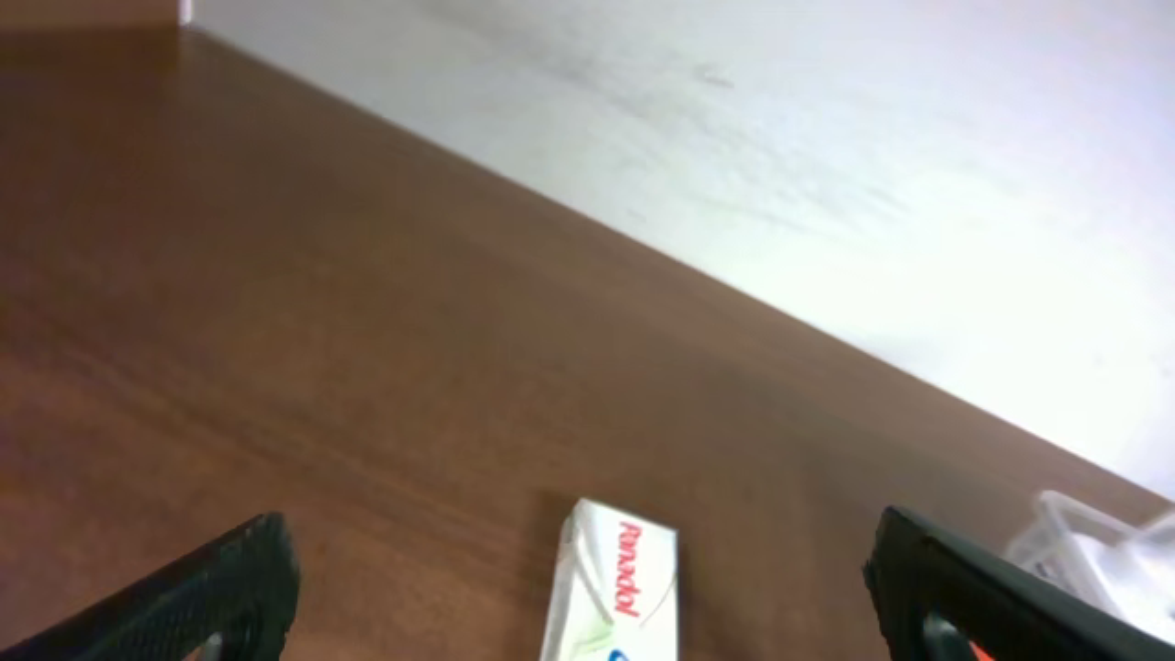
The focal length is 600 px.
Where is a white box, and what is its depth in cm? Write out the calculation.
Location: (614, 593)
Opposite edges: (555, 580), (676, 580)
Size in the image = 676 - 555 = 121 px
Real size ~ 5.5 cm
Depth = focal length * real size / size in the image = 600 * 5.5 / 121 = 27.3 cm
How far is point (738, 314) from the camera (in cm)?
57.6
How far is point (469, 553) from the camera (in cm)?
27.2
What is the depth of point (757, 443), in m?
0.424
